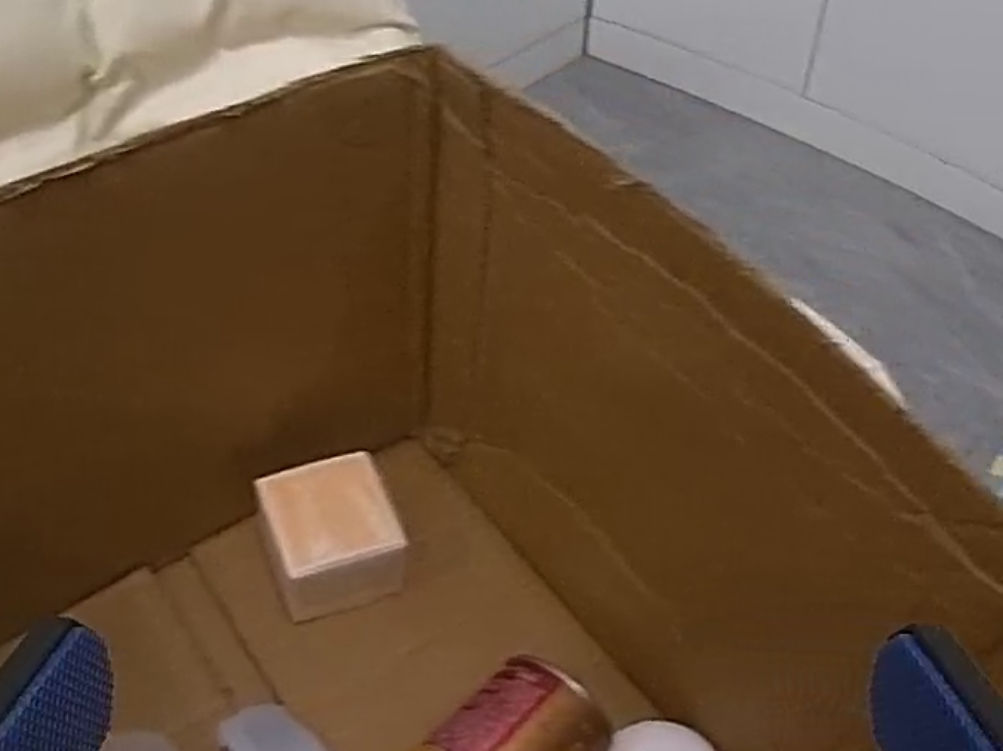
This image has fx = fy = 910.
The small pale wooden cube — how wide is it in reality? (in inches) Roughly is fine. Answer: 2
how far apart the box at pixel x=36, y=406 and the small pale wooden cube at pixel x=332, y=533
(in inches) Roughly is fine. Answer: 5
